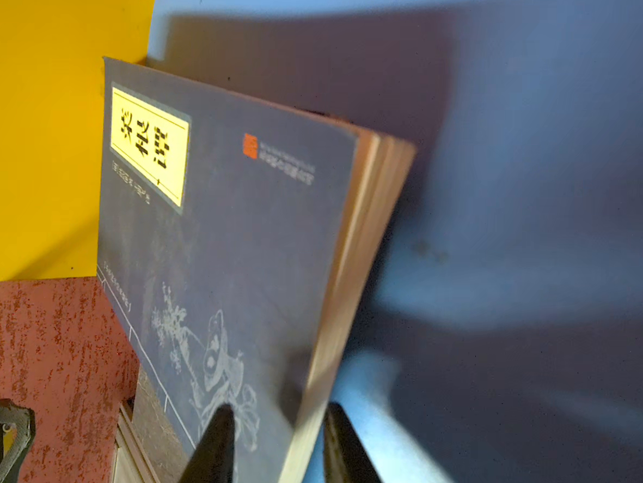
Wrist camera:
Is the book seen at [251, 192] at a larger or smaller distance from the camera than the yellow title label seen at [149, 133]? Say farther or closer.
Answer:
closer
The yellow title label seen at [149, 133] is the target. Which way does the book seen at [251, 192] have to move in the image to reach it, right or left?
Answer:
left
